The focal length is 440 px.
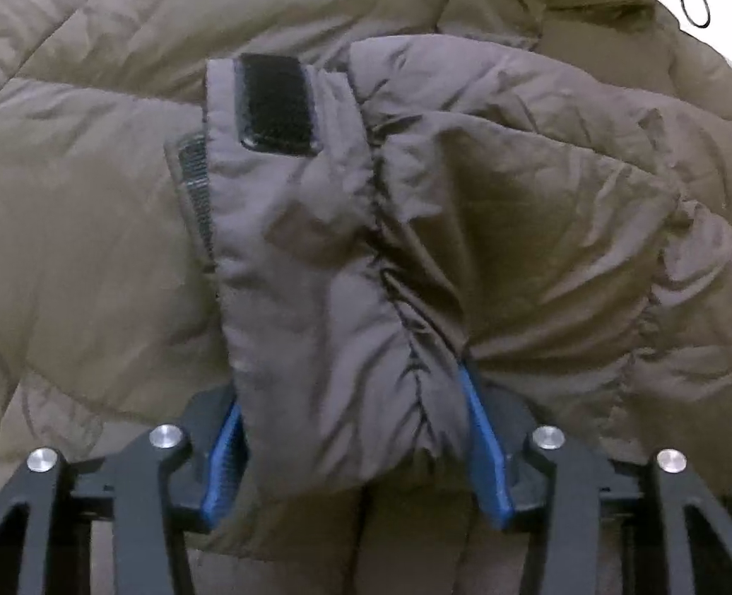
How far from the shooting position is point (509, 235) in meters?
0.107

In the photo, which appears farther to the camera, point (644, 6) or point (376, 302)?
point (644, 6)

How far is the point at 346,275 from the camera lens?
104 mm

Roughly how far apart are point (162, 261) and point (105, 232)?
27 mm

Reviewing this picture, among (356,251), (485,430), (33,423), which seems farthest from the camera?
(33,423)

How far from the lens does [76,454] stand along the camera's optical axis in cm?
14.6

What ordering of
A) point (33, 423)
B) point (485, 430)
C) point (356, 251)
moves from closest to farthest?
point (485, 430)
point (356, 251)
point (33, 423)

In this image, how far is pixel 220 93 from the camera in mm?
94

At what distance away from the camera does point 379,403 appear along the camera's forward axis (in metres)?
0.100

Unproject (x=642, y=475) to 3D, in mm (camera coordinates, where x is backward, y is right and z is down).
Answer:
(-69, 55, 37)

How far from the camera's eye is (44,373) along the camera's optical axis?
142 mm

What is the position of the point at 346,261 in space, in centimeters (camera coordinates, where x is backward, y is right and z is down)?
(-10.4, -0.5, -0.9)

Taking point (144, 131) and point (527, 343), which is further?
point (144, 131)

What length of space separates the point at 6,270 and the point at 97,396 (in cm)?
6.6

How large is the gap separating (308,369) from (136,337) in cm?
9.2

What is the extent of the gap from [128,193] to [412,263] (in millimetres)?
114

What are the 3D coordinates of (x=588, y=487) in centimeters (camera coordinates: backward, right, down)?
(-6.4, 3.8, 3.4)

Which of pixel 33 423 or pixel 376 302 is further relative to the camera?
pixel 33 423

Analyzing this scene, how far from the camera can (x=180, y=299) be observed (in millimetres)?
150

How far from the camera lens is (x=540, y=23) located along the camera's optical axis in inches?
5.95

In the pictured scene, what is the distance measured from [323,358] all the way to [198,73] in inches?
4.87

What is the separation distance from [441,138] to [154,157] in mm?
110

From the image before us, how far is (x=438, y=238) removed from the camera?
0.338 feet
